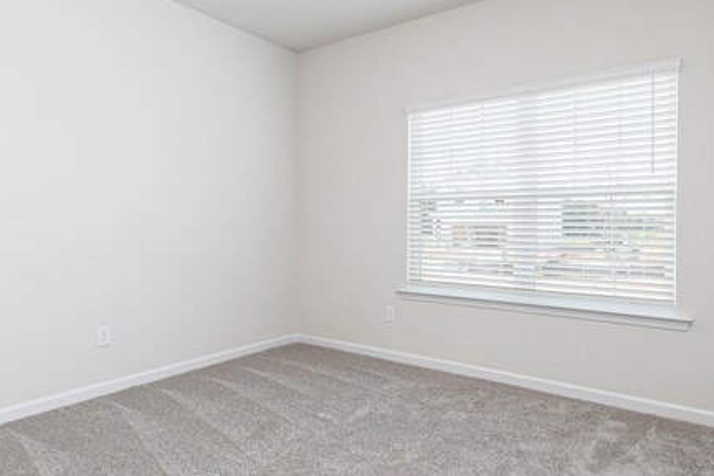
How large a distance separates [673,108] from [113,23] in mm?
3617

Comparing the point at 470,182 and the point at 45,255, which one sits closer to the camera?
the point at 45,255

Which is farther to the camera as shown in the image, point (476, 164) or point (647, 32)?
point (476, 164)

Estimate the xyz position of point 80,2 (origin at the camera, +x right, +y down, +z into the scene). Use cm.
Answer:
(-177, -151, 317)

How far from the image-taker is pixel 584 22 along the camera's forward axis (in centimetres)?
317

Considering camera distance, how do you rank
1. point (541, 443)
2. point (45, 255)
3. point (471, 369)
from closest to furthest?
point (541, 443), point (45, 255), point (471, 369)

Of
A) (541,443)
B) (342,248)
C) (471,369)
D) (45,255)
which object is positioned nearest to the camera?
(541,443)

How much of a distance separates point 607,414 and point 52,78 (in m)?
3.94

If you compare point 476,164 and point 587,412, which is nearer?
point 587,412

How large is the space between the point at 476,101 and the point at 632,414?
2317 mm

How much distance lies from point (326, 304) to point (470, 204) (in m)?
1.68

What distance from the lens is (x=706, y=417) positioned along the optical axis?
281cm

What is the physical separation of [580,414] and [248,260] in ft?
9.23

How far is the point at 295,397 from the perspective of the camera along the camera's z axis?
3.33m

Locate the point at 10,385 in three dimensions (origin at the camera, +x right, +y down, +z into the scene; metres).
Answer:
(-2.00, 0.85, 2.95)

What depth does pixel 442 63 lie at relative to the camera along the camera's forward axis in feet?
12.6

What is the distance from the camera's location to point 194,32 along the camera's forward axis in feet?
12.7

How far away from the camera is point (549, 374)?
3386mm

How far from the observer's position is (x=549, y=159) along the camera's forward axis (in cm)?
339

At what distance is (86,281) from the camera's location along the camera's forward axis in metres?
3.29

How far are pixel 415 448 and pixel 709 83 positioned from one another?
259 cm

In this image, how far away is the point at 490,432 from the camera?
2.76 metres

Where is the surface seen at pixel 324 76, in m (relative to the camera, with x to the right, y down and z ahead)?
(-0.29, -1.50, 4.59)
